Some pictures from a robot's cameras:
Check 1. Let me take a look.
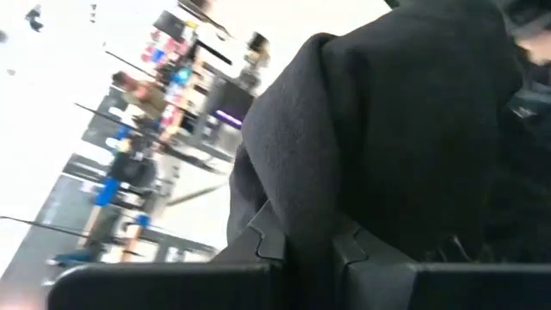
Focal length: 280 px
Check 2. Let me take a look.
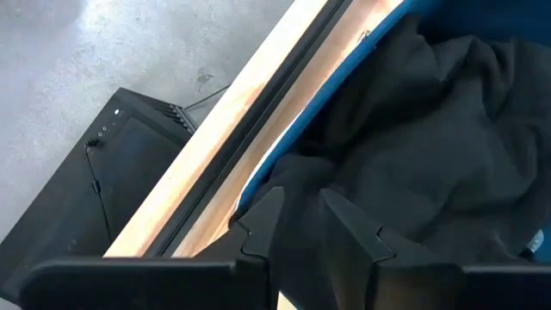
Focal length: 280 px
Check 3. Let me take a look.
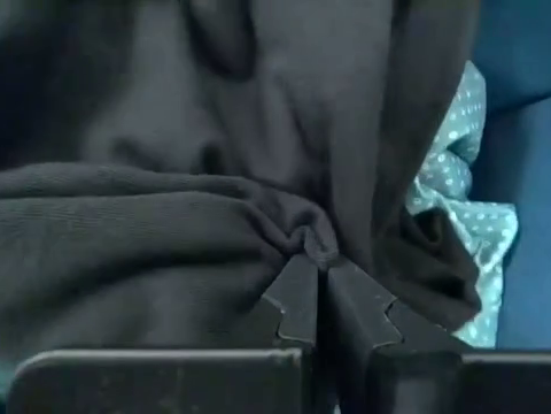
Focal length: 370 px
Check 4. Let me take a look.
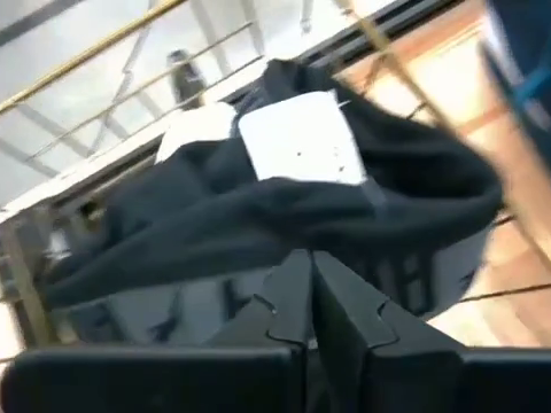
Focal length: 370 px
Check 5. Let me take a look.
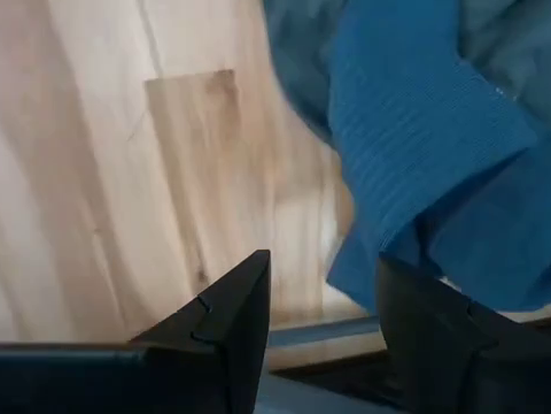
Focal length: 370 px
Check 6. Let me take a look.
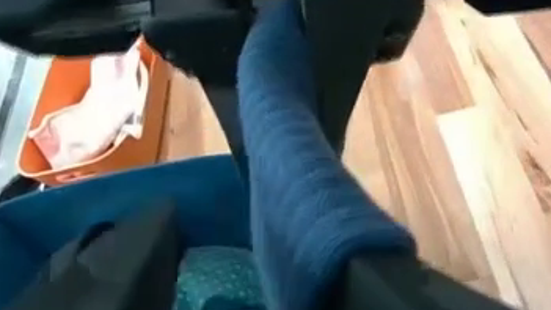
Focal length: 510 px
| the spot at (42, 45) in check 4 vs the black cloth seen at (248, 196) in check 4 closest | The black cloth seen at (248, 196) in check 4 |
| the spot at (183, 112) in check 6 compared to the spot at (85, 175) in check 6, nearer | The spot at (85, 175) in check 6 |
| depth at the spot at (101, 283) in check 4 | 5.4 in |
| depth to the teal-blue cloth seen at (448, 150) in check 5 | 5.7 in |
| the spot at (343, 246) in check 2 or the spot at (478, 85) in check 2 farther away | The spot at (478, 85) in check 2 |
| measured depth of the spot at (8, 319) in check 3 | 3.8 in |
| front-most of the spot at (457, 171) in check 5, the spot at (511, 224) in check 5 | The spot at (457, 171) in check 5 |
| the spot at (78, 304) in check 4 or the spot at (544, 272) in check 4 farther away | The spot at (544, 272) in check 4 |
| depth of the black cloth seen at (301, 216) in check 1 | 3.0 in |
